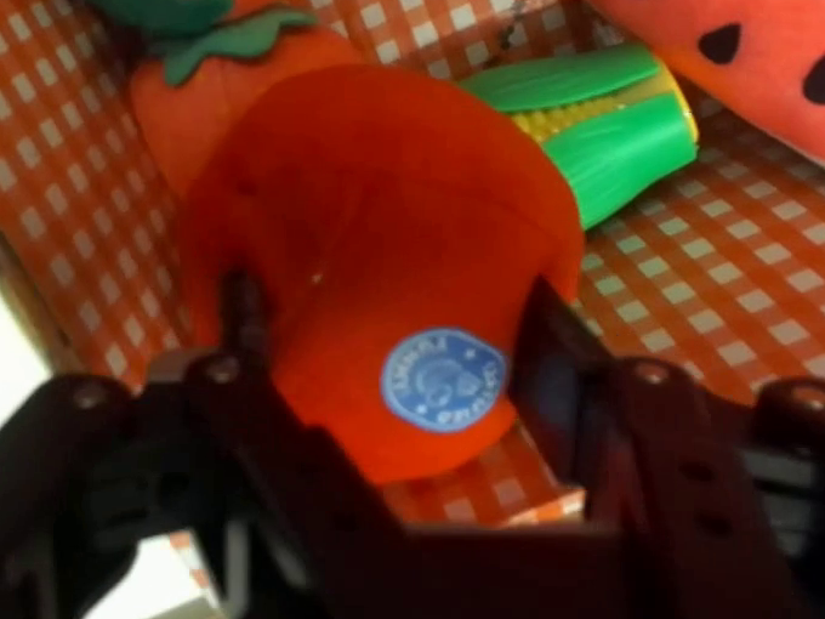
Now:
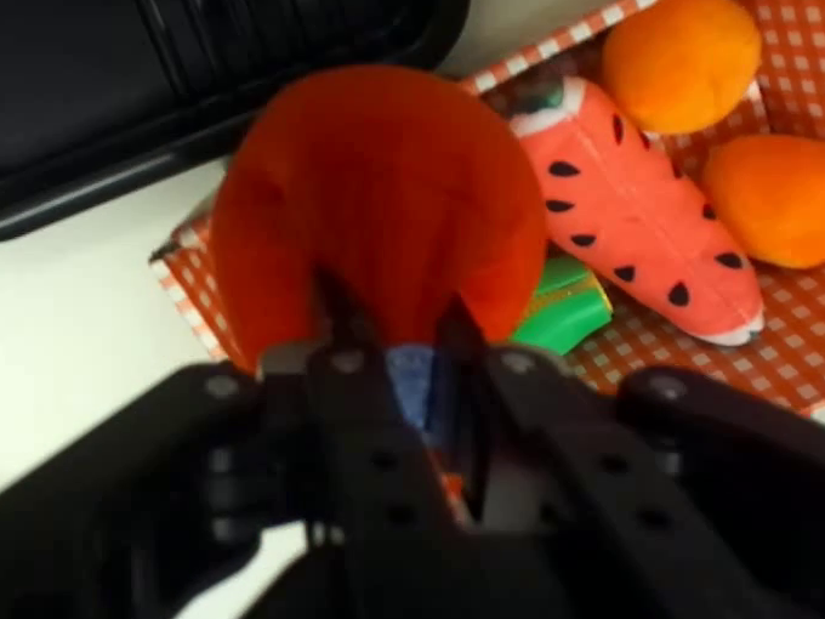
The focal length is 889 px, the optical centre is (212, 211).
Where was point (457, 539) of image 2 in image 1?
on the gripper
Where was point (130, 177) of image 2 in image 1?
out of view
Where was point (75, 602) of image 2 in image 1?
on the gripper
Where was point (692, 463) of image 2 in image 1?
on the gripper
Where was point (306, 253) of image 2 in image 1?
moved
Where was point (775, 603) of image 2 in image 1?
on the gripper
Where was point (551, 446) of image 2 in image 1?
on the gripper
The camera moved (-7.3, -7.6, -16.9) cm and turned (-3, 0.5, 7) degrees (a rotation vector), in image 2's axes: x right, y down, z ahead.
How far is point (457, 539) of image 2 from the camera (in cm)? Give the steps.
Same point in image 1: it moves with the camera, so can't triangulate
Estimated depth ≈ 8.7 cm
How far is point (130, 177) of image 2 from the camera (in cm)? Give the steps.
Same point in image 1: out of view, so can't triangulate
Estimated depth ≈ 37.1 cm
